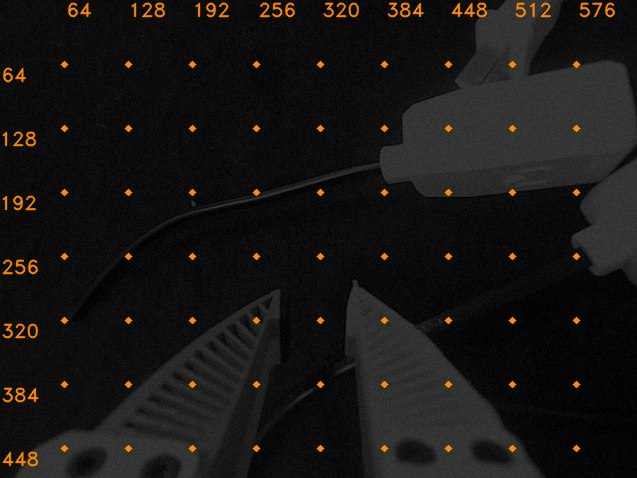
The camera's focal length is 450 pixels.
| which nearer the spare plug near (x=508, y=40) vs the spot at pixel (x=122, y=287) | The spare plug near (x=508, y=40) |
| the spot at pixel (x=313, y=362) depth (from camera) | 14.0 cm |
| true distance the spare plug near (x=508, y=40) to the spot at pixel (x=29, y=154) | 17.6 cm |
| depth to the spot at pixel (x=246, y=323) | 11.4 cm |
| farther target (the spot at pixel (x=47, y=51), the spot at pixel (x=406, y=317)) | The spot at pixel (x=47, y=51) |
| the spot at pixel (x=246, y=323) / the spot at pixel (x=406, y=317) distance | 4.8 cm |
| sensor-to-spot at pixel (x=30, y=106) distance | 18.4 cm |
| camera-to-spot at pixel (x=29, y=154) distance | 18.1 cm |
